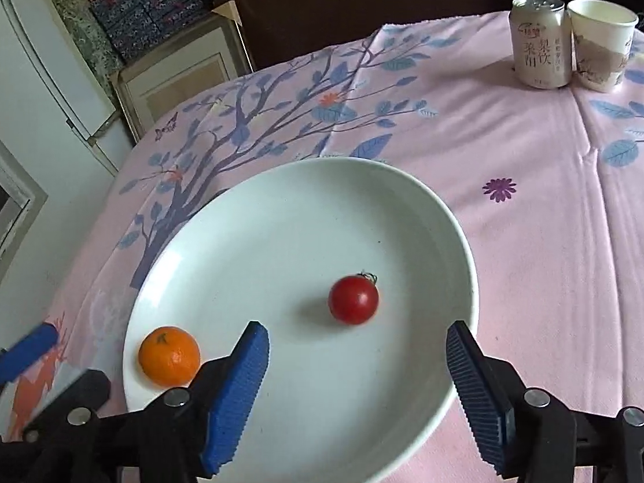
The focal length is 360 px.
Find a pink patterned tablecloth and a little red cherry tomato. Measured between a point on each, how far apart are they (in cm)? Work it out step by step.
Pink patterned tablecloth: pixel (617, 249), depth ≈ 18.8 cm
Little red cherry tomato: pixel (354, 299), depth ≈ 20.3 cm
Offset across the image ≈ 17.3 cm
Depth offset = 20.3 - 18.8 = 1.5 cm
Distance = √(offset across the image² + depth offset²) = √(17.3² + 1.5²) = 17.4 cm
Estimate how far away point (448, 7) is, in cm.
88.3
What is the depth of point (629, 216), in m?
0.20
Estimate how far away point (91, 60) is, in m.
1.04
